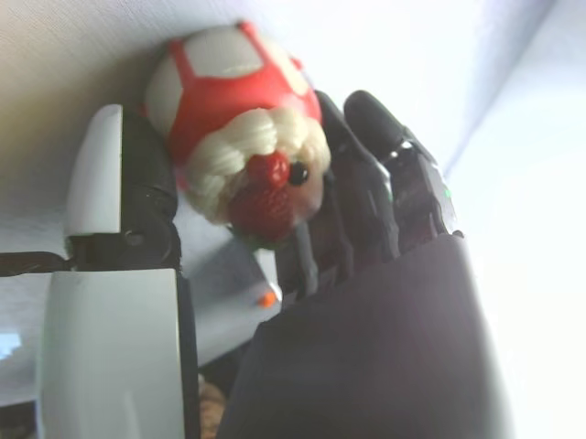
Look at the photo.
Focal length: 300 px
Say the depth of the spot at pixel (468, 138). Report lengths in centimeters. Answer in a sentence. -> The z-distance from the camera to the spot at pixel (468, 138) is 33.4 centimetres.
Please report the distance between the lens and the spot at pixel (191, 235). Report lengths in centimeters. Answer in a sentence. -> Seen from the camera, the spot at pixel (191, 235) lies at a depth of 21.5 centimetres.
Which object, the spot at pixel (71, 58) or the spot at pixel (13, 329), has more distance to the camera? Answer in a sentence. -> Depth comparison of the spot at pixel (71, 58) and the spot at pixel (13, 329): the farther is the spot at pixel (13, 329).
What's the distance to the spot at pixel (83, 42) from the camera position in centimeters? Answer in a sentence. -> Looking through the camera, the spot at pixel (83, 42) is about 8.9 centimetres away.
Could you check if the spot at pixel (211, 248) is closer to the camera than 10 centimetres? -> No
What's the depth to the spot at pixel (531, 80) in centimeters? Answer in a sentence. -> The camera sees the spot at pixel (531, 80) at a depth of 25.6 centimetres.
